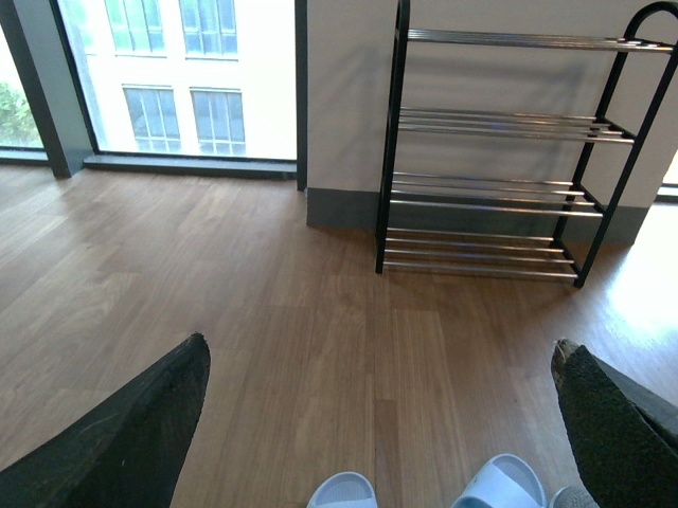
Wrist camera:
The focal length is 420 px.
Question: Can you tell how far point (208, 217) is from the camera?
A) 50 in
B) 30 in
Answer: A) 50 in

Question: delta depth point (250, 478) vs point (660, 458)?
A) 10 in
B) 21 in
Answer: B) 21 in

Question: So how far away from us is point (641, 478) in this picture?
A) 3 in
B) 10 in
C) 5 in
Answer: A) 3 in

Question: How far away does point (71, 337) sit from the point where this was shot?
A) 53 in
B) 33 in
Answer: B) 33 in

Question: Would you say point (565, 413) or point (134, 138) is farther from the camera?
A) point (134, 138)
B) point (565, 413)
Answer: A) point (134, 138)

